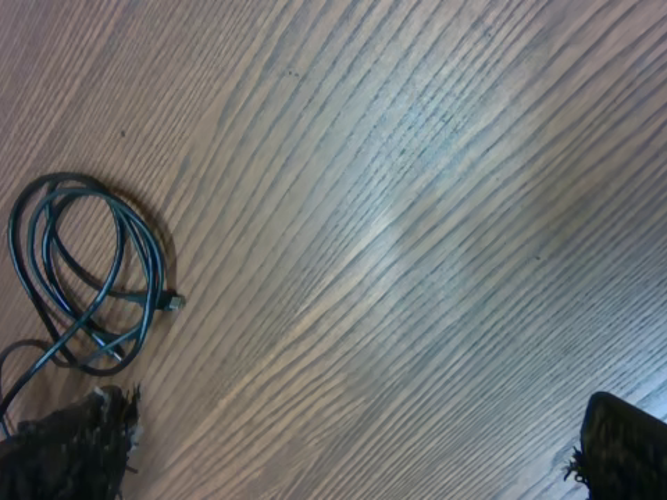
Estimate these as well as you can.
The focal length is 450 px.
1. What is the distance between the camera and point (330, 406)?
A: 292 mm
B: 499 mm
A
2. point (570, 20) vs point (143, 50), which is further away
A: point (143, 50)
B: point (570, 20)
A
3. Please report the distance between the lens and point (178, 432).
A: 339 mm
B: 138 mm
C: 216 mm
A
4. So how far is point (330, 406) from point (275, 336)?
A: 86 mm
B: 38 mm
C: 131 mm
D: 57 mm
D
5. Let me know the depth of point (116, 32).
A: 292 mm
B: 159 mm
A
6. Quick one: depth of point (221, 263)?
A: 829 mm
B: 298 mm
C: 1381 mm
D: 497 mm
B
